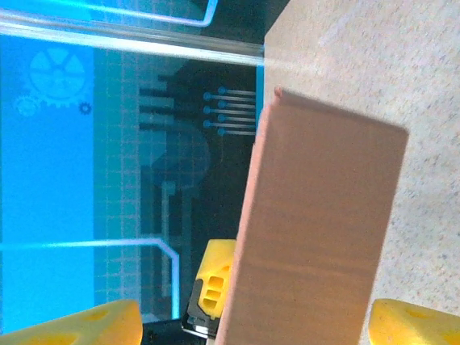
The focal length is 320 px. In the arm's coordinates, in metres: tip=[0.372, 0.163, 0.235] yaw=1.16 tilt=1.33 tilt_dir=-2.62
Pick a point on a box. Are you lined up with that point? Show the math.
Box: pixel (321, 233)
Going straight down, the gripper lands at: (254, 314)
Offset right in the image: about 0.014 m
Offset up in the image: about 0.023 m
Image right, in the arm's axes = (cos(yaw), sin(yaw)) = (cos(1.16), sin(1.16)) = (0.399, 0.917)
Image up, in the arm's axes = (-sin(yaw), cos(yaw)) = (-0.917, 0.399)
Move = offset right * image right + offset up * image up = 0.014 * (0.399, 0.917) + 0.023 * (-0.917, 0.399) = (-0.016, 0.022) m
Target = tip + move = (0.372, 0.163) + (-0.016, 0.022) = (0.356, 0.185) m
Length of the move = sqrt((-0.016)^2 + 0.022^2) = 0.027 m
Lined up (within 0.02 m)? 0.027 >= 0.02, so no
